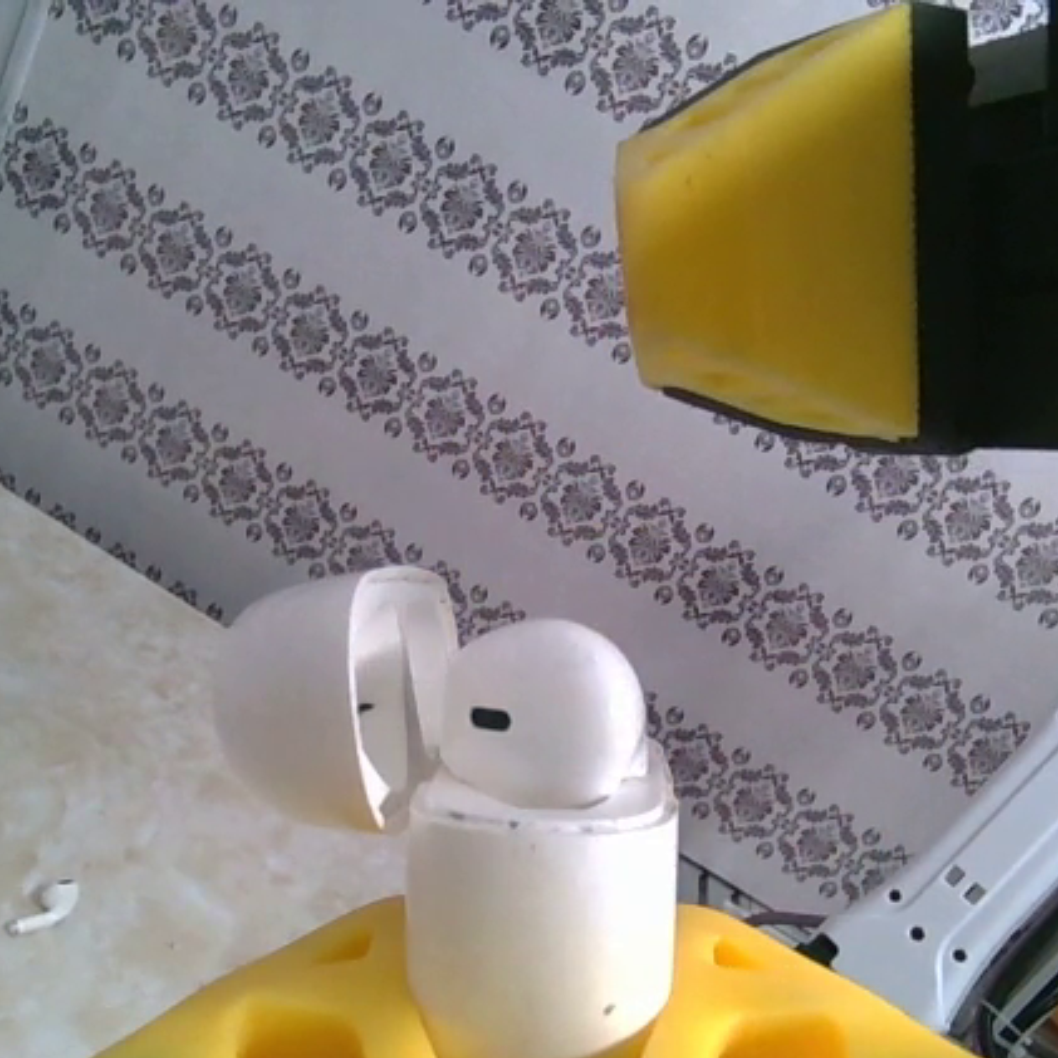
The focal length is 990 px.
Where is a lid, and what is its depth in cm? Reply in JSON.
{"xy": [332, 667], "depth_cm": 7.3}
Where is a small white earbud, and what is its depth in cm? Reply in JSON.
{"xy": [59, 893], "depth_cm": 43.9}
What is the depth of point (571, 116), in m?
0.662
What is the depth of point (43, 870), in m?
0.454
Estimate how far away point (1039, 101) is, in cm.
14.3
